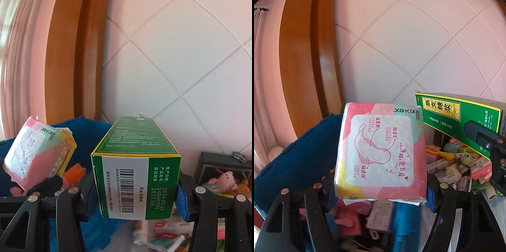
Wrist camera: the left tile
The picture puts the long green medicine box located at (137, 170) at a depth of 0.082 metres.
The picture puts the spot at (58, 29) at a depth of 0.675 metres.
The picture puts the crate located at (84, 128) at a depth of 0.695 metres.
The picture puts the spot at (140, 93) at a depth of 0.722 metres.
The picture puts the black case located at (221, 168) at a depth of 0.504 metres.
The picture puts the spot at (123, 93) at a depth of 0.763 metres.
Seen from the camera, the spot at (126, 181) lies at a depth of 0.084 metres.
